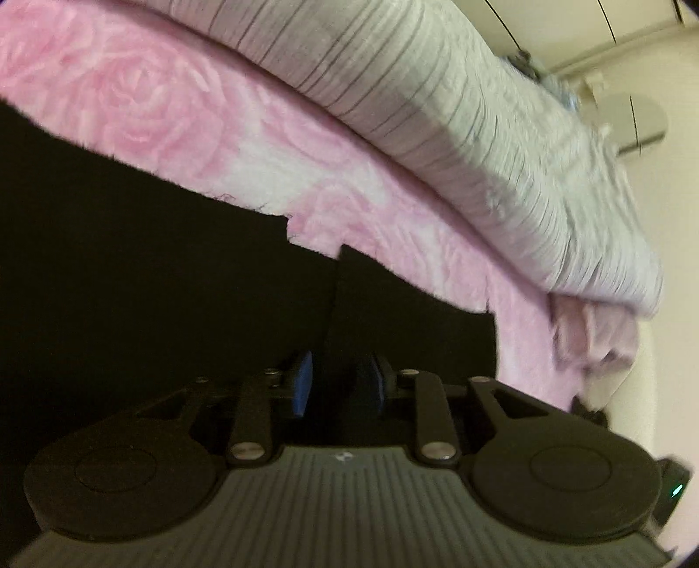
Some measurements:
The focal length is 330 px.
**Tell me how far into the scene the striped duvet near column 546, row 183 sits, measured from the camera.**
34 centimetres

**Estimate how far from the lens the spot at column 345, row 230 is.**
21 centimetres

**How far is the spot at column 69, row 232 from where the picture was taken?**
9 centimetres

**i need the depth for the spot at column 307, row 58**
17 centimetres

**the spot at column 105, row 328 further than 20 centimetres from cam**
No

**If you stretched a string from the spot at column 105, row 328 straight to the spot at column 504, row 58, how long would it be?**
181 centimetres

